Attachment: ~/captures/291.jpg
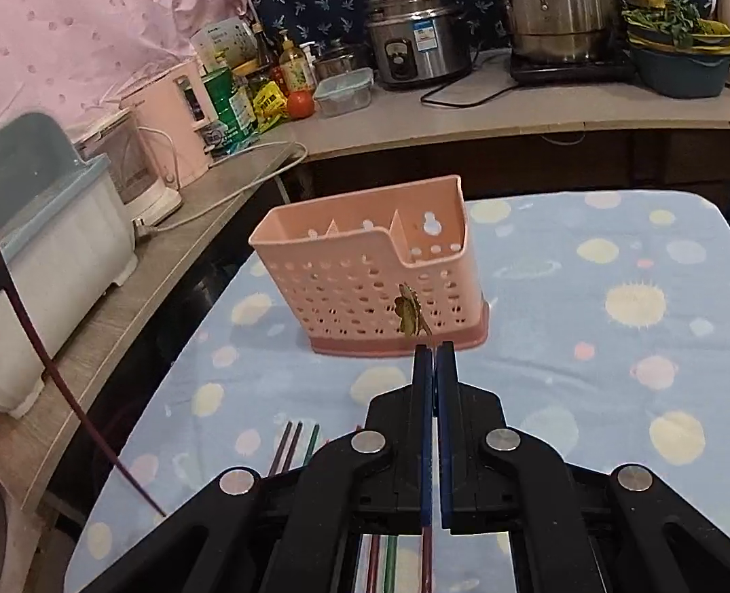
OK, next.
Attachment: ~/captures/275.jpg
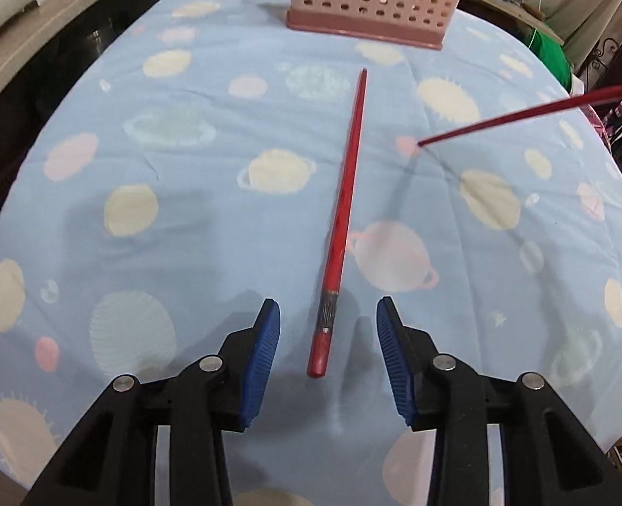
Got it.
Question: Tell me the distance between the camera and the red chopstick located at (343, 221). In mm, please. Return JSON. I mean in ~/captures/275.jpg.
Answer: {"value_mm": 161}

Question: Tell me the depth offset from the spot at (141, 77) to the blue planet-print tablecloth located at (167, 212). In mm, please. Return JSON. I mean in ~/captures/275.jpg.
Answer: {"value_mm": -46}

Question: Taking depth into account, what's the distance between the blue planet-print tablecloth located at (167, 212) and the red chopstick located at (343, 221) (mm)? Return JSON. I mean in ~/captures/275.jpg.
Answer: {"value_mm": 97}

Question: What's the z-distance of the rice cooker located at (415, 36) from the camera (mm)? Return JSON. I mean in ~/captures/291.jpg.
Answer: {"value_mm": 847}

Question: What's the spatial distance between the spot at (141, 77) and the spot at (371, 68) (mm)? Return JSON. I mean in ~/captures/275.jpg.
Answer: {"value_mm": 207}

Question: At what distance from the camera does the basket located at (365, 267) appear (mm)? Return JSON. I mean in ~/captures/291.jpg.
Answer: {"value_mm": 343}

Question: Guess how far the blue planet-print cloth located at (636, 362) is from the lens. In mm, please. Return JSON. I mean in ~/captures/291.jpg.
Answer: {"value_mm": 300}

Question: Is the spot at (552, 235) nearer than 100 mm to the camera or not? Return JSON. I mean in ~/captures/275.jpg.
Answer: {"value": false}

